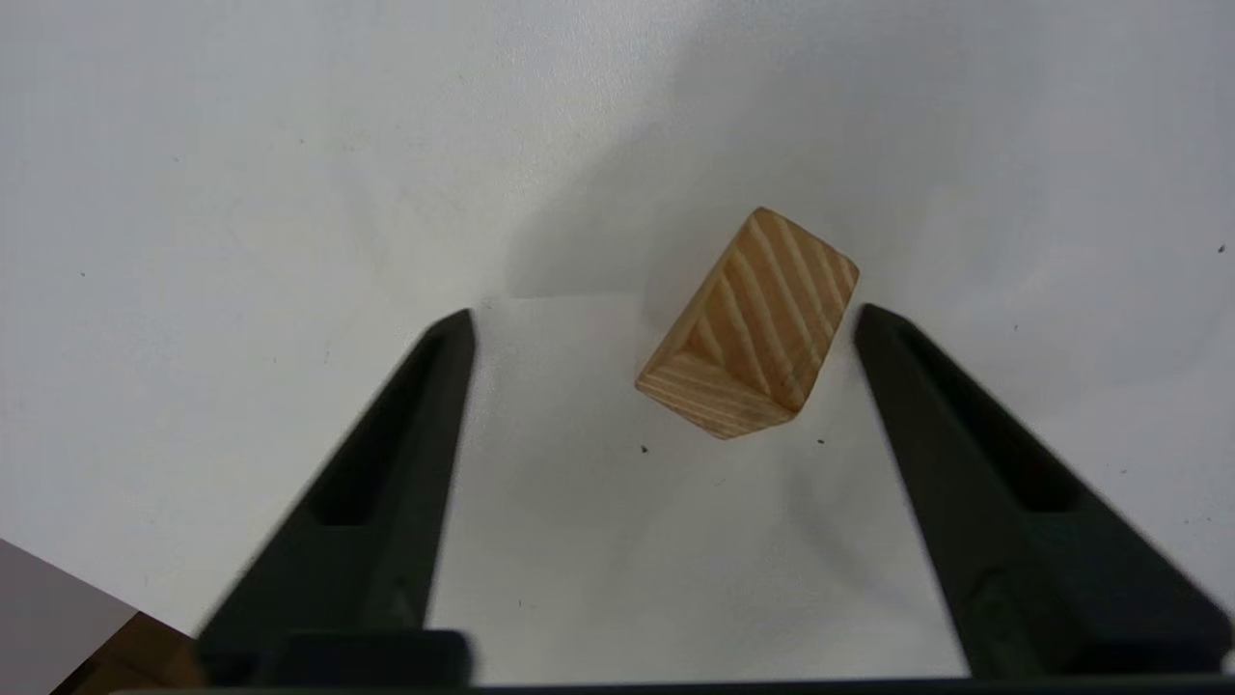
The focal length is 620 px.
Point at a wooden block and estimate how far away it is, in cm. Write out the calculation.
Location: (748, 327)
Edges: (696, 293), (819, 372)
Apparent size = √((819 - 696)² + (372 - 293)²) = 146 px
Actual size ≈ 2.7 cm
Distance = focal length · actual size / apparent size = 620 · 2.7 / 146 = 11.5 cm
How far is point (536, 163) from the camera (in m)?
0.124
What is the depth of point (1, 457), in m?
0.179
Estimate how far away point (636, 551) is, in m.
0.158
